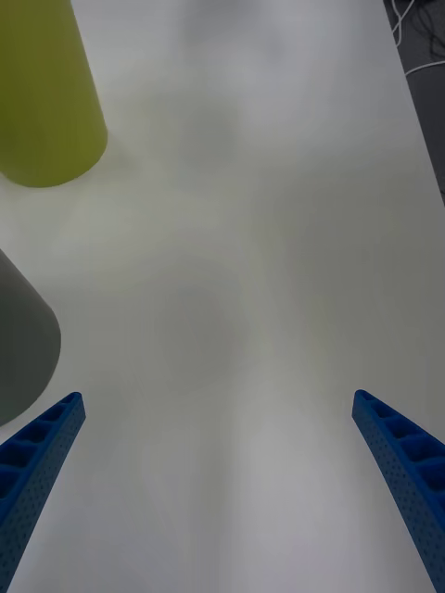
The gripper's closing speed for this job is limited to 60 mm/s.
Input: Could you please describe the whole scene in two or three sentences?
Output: The view looks down on a smooth, pale tabletop with a yellow-green rounded object and a grey rounded object along the left side. Two blue gripper fingers reach in from the lower left and lower right. Some pale cables lie on a dark surface beyond the table at the upper right.
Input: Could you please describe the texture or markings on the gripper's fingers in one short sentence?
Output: The fingers have a pattern of small dots on their surface and ribbed openings along them.
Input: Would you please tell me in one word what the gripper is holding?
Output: Nothing
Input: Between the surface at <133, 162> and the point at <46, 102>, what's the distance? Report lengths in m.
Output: 0.131 meters.
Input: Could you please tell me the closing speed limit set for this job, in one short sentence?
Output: The closing speed limit is 60 mm/s.
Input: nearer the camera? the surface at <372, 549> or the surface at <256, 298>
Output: The surface at <372, 549>.
